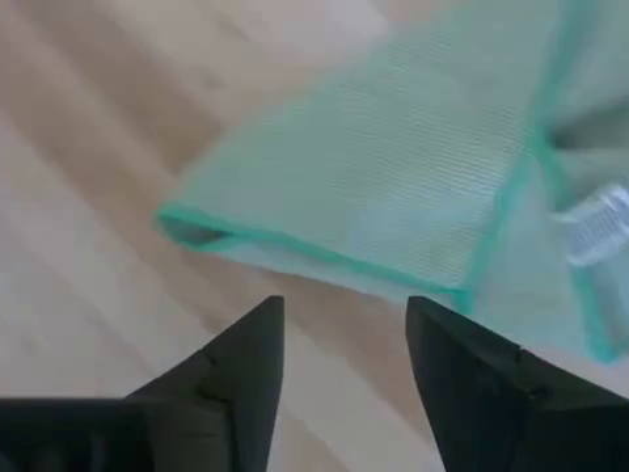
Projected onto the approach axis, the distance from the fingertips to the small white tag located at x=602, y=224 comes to 10 cm.
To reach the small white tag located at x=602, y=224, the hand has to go right.
